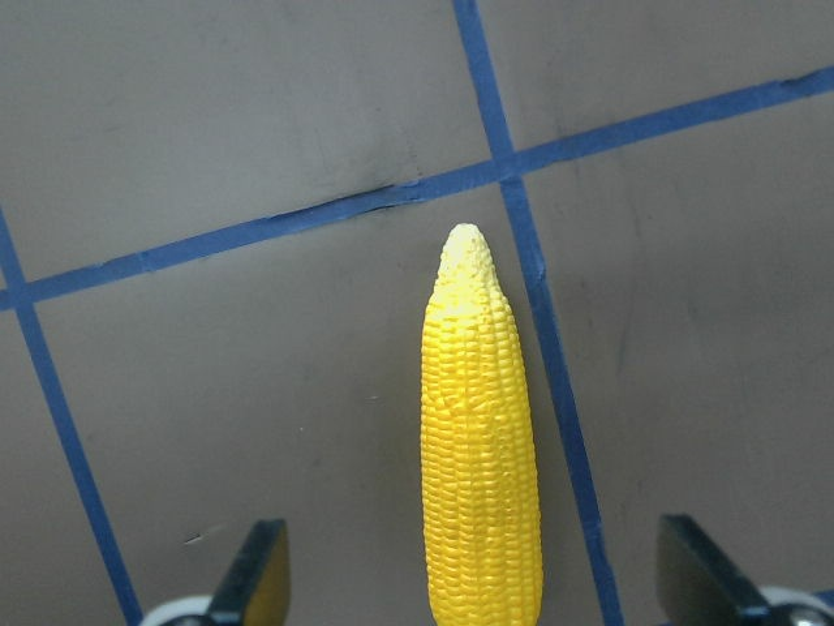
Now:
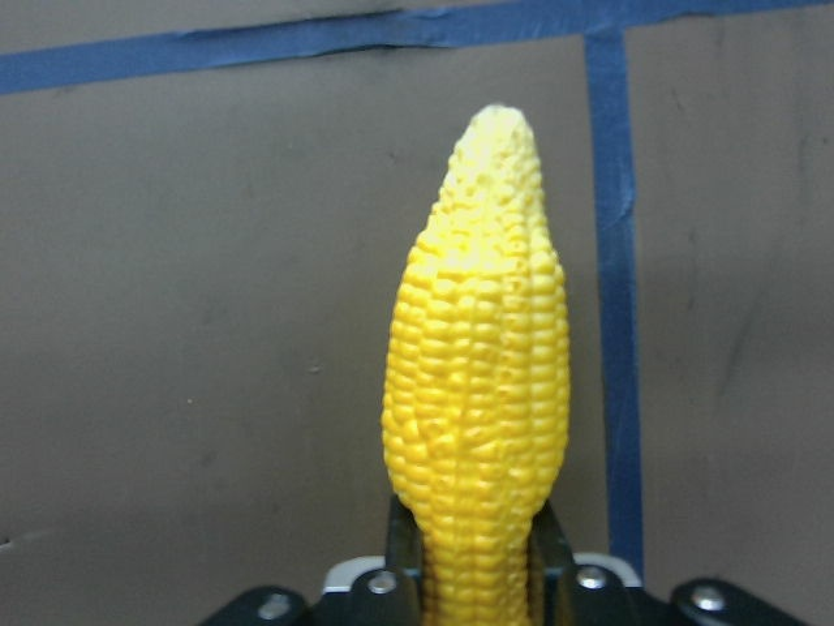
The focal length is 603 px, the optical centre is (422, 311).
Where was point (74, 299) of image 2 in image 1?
[224, 379]
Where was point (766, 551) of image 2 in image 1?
[666, 464]
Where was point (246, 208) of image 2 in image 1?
[320, 309]
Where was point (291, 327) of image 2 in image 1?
[356, 375]
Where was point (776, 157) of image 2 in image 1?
[622, 231]
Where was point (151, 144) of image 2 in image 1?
[259, 281]
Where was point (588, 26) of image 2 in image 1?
[500, 177]
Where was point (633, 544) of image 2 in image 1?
[584, 473]
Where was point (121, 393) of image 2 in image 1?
[259, 431]
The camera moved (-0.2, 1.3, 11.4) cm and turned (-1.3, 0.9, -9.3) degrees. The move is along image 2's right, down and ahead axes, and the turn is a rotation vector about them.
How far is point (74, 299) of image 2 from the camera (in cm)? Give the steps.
In image 1: (224, 379)
Lens distortion: small
With the camera's turn undone = (224, 379) rotated by (1.3, -0.9, 9.3) degrees = (207, 332)
Disparity in x = 207 − 74 = 133 px
Pixels from centre = 207 − 422 = -215 px
Depth = (focal length × move right − pixels from centre × move ahead) / disparity = (603 × (-0.2) − (-215) × 11.4) / 133 = (-120.6 − (-2451)) / 133 = 2330.4 / 133 = 17.5 cm
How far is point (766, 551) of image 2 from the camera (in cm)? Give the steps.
In image 1: (666, 464)
Lens distortion: small
With the camera's turn undone = (666, 464) rotated by (1.3, -0.9, 9.3) degrees = (627, 485)
Disparity in x = 627 − 766 = -139 px
Pixels from centre = 627 − 422 = 205 px
Depth = (focal length × move right − pixels from centre × move ahead) / disparity = (603 × (-0.2) − 205 × 11.4) / (-139) = (-120.6 − 2337) / (-139) = -2457.6 / (-139) = 17.7 cm
